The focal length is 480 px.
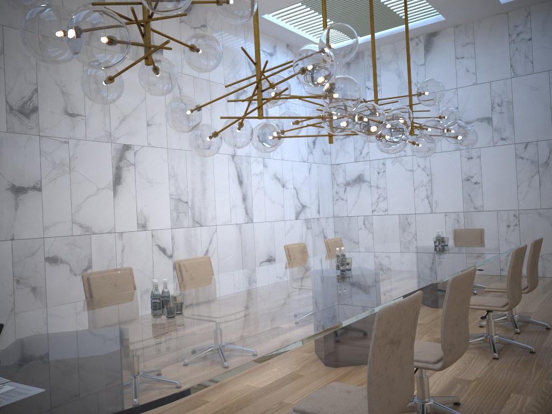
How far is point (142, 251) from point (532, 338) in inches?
200

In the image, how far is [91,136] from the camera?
6.40m

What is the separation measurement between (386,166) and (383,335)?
29.1ft

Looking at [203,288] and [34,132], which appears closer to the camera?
[203,288]

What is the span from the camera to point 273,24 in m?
9.09

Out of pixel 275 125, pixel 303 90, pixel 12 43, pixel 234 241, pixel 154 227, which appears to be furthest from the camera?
pixel 303 90

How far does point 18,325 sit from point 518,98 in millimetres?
9080

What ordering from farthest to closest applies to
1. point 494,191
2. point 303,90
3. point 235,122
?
point 303,90, point 494,191, point 235,122

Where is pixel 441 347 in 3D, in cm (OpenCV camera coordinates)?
(111, 94, 321)

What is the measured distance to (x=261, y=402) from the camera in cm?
358

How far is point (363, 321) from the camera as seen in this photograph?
434 cm

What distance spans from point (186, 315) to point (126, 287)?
5.14 feet

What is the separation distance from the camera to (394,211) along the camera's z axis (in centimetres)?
1049

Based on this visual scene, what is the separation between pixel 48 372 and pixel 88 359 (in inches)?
6.9

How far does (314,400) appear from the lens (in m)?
2.41

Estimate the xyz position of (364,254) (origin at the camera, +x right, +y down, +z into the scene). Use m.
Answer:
(1.13, 0.60, 6.11)

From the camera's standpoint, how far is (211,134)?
394 centimetres

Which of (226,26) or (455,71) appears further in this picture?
(455,71)

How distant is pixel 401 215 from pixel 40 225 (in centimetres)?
724

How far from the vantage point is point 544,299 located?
22.2 ft

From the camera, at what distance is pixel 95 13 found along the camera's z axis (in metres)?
2.12

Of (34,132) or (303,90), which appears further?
(303,90)

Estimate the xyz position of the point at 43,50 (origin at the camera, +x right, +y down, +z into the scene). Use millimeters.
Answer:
(-1108, -748, 2282)
